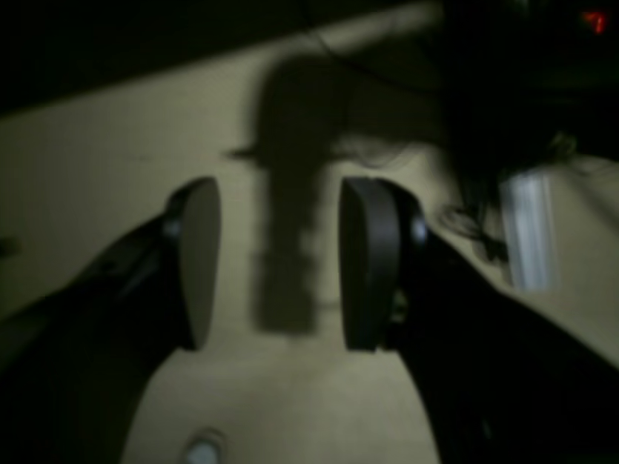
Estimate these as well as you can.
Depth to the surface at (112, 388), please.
Close to 71 mm.
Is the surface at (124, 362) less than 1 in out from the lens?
No.
